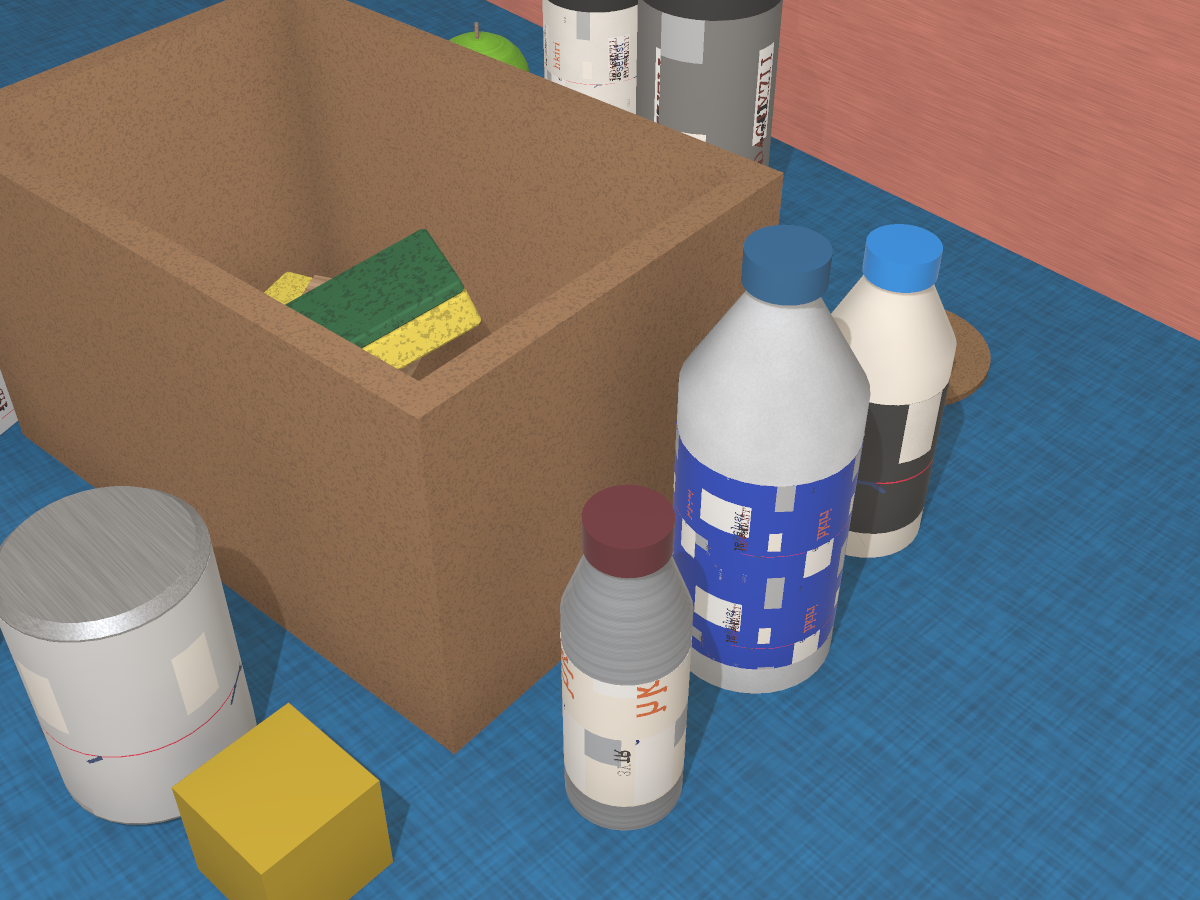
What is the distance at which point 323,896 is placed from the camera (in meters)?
0.490

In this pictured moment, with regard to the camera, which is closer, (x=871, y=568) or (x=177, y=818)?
(x=177, y=818)

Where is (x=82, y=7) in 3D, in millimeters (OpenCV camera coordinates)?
(-398, -340, 1084)

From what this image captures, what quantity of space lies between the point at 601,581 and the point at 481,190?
0.273 metres

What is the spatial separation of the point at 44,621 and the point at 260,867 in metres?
0.106

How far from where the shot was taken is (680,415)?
51.5 centimetres

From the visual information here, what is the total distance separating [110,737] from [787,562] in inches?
9.81

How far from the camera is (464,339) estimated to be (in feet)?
2.419

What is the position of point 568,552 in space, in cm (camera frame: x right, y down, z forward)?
(-1.2, 4.0, 55.3)

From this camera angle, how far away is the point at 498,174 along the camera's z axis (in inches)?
25.62

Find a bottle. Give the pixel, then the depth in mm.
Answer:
(625, 662), 463 mm

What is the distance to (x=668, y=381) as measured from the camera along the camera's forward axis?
55.6 cm

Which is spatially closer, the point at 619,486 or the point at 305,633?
the point at 619,486

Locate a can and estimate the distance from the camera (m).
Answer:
(123, 646), 0.463 m

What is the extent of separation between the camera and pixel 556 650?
581mm

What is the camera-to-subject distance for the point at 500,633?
1.768 ft

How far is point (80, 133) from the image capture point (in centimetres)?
63.5

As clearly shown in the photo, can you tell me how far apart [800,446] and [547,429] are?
89mm
